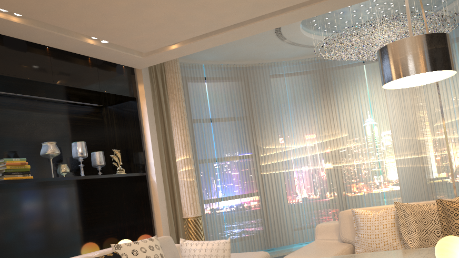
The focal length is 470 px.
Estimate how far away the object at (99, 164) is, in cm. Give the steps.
Endpoints: (97, 151), (100, 175)
True size ~ 27.5 cm
Size in the image = sqrt((100 - 97)**2 + (175 - 151)**2) = 24 px
Distance from the camera = focal length * true size / size in the image = 470 * 27.5 / 24 = 538.5 cm
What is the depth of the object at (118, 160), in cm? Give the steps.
Endpoints: (113, 149), (120, 173)
True size ~ 28.9 cm
Size in the image = sqrt((120 - 113)**2 + (173 - 149)**2) = 25 px
Distance from the camera = focal length * true size / size in the image = 470 * 28.9 / 25 = 543.3 cm
